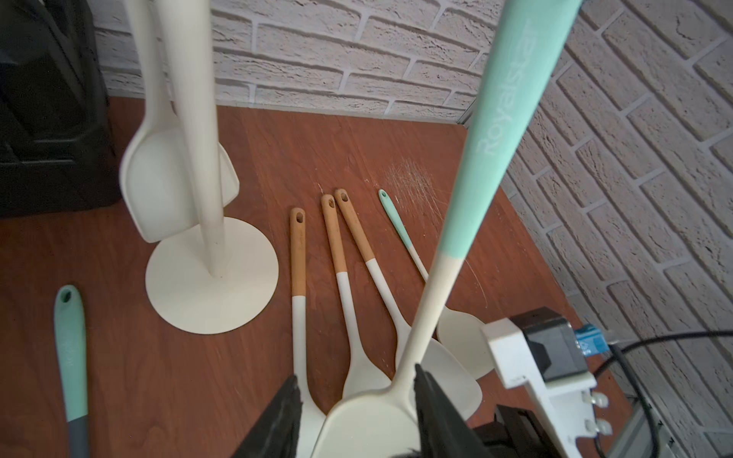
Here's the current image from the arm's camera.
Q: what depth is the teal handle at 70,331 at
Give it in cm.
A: 23.9
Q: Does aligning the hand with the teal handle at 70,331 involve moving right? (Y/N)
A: N
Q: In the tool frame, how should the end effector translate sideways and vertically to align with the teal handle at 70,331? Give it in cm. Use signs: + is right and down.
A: -27.1, 9.3
